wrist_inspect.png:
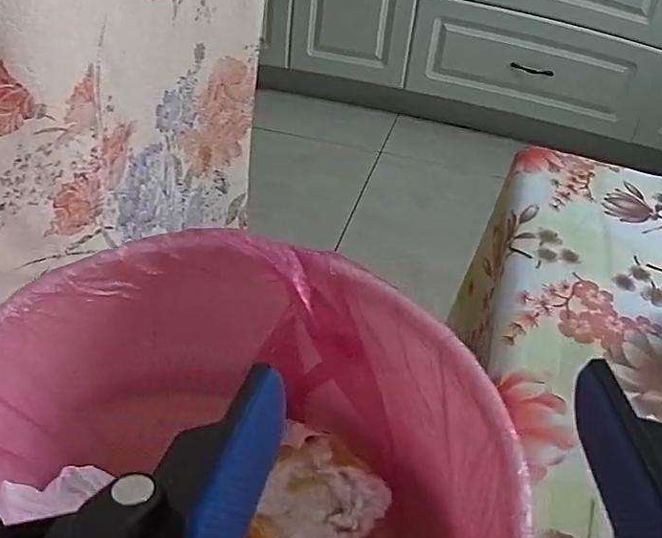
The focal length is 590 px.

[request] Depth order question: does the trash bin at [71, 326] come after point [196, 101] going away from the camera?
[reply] no
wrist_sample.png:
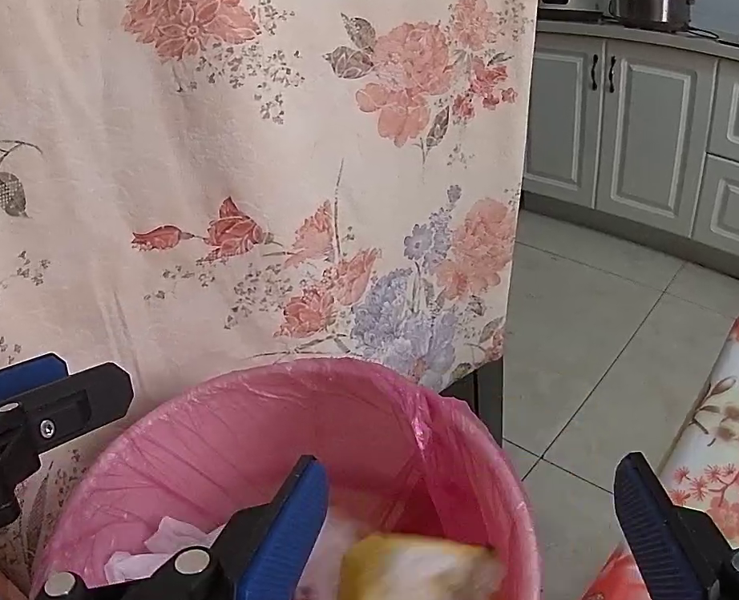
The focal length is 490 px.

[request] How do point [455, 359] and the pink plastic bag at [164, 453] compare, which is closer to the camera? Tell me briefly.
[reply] Pretty sure it's the pink plastic bag at [164, 453].
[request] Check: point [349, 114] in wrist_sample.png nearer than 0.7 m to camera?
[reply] yes
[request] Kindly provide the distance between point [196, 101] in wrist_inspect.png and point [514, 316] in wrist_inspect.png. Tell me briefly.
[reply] roughly 0.335 m
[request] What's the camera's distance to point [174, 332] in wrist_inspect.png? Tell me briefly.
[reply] Maybe 0.294 m.
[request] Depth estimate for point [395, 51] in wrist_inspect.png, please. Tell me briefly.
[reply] 1.661 m, roughly.
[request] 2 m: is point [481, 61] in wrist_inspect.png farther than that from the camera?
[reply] no
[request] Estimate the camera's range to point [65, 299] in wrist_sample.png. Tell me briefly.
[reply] Close to 0.271 m.
